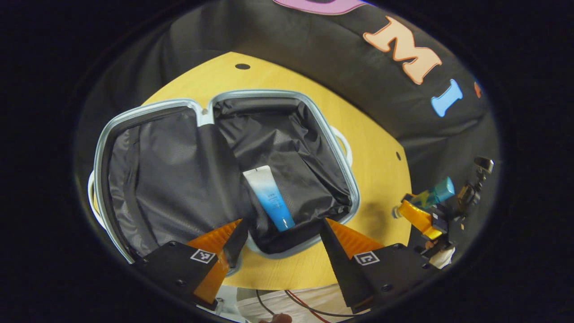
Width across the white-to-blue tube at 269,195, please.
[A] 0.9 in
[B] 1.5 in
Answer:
B
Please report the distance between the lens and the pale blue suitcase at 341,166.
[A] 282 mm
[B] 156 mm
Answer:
A
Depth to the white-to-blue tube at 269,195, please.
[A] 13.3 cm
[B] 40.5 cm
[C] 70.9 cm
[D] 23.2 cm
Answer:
D
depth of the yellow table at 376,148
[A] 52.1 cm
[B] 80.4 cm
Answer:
A
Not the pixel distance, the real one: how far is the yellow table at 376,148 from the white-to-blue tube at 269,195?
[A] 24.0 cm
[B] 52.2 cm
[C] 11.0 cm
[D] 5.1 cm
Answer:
B
